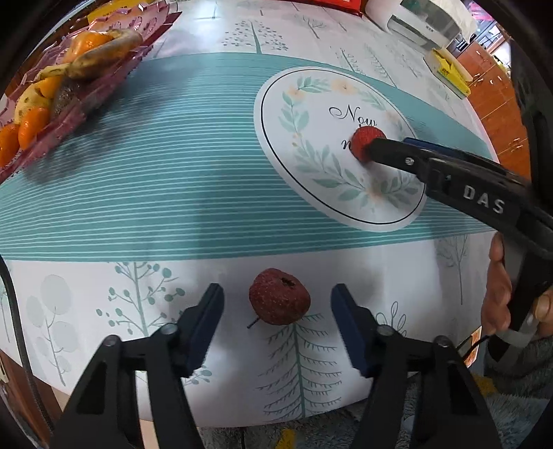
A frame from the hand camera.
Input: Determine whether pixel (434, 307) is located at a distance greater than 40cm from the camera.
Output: Nope
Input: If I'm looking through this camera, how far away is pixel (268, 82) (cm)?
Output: Approximately 17.1cm.
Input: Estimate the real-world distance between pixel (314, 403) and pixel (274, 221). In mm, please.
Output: ~142mm
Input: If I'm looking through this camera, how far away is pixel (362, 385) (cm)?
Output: Approximately 13.1cm.
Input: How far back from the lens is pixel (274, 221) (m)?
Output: Maybe 0.143m.
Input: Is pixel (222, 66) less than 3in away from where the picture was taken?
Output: Nope
